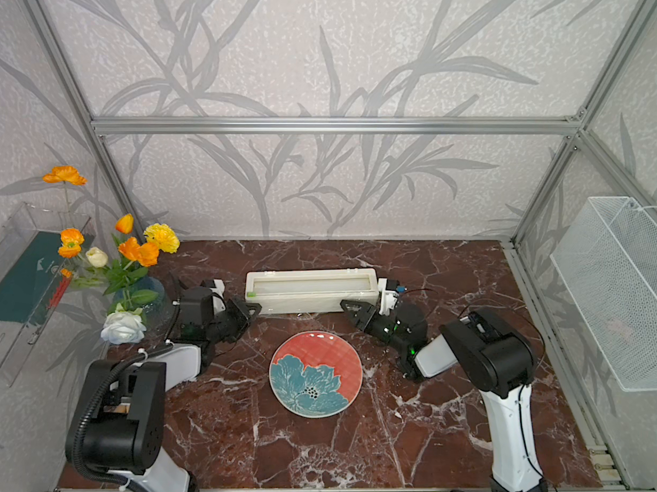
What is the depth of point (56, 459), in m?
0.866
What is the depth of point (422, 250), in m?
1.208
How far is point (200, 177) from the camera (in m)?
1.101
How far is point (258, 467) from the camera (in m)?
0.815
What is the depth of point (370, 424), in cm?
87.0
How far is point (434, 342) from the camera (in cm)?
73.9
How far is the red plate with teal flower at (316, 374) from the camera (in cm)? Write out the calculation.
True size ≈ 21.7 cm
Edge pixels: (275, 395), (356, 353)
Apparent size = √((356 - 275)² + (395 - 353)²) = 91 px
Focal length ≈ 390 px
Distance = focal length × true size / apparent size = 390 × 21.7 / 91 = 93.0 cm
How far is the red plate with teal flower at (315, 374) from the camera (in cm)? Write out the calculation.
True size ≈ 20.8 cm
Edge pixels: (295, 335), (335, 412)
Apparent size = √((335 - 295)² + (412 - 335)²) = 87 px
Distance = focal length × true size / apparent size = 390 × 20.8 / 87 = 93.2 cm
